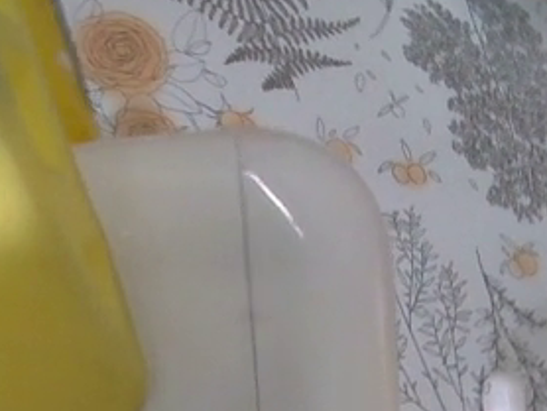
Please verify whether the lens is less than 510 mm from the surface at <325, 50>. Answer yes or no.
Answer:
Yes.
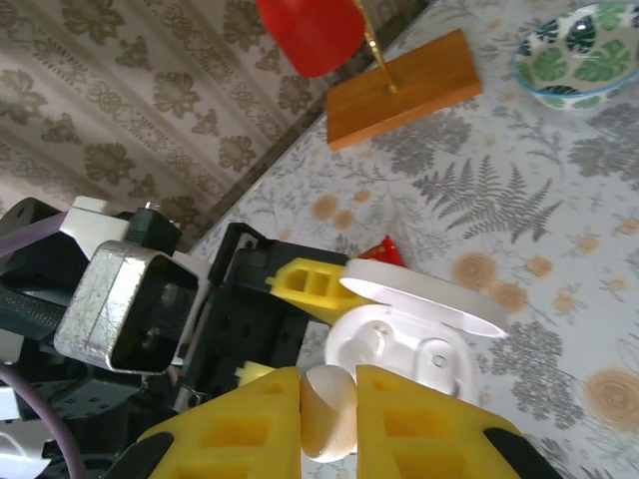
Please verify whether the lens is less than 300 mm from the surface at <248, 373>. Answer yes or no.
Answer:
Yes.
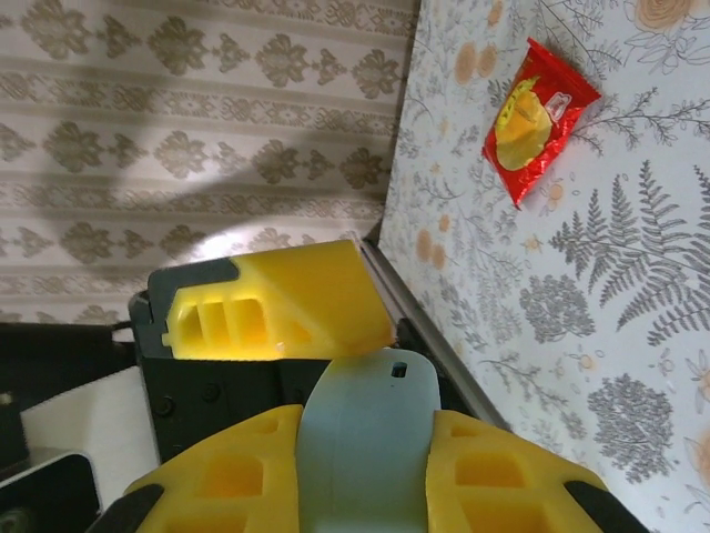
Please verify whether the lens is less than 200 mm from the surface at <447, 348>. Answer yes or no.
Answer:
No.
